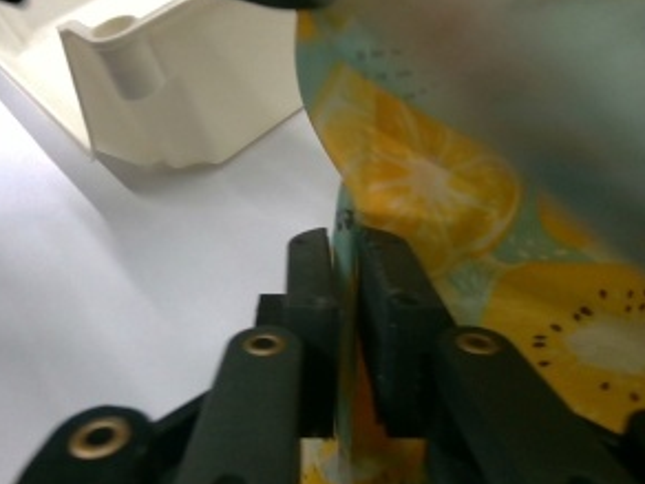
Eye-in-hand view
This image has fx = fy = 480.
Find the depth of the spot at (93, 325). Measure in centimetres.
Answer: 18.3 centimetres.
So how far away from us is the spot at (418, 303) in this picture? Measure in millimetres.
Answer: The camera is 76 millimetres from the spot at (418, 303).
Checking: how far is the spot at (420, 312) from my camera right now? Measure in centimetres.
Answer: Estimated at 7.5 centimetres.
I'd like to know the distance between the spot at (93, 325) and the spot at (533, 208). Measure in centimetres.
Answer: ~16.2 centimetres
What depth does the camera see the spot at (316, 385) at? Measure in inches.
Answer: Its depth is about 3.0 inches.
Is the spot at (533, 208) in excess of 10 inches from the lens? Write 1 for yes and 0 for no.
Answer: 0
